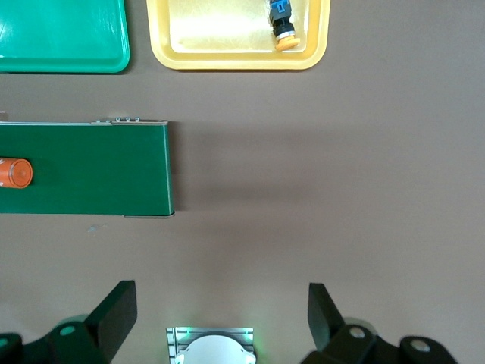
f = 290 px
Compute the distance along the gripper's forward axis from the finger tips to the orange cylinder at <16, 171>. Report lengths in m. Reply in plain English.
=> Moving straight along its axis, the tool tip reaches the level of the orange cylinder at <16, 171> after 0.285 m.
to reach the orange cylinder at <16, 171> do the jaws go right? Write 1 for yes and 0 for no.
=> 0
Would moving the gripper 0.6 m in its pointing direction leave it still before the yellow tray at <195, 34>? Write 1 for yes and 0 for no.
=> 0
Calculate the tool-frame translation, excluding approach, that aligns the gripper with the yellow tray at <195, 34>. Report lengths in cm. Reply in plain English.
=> The sideways and vertical offset from the gripper's axis to the yellow tray at <195, 34> is 6.2 cm left and 25.7 cm up.
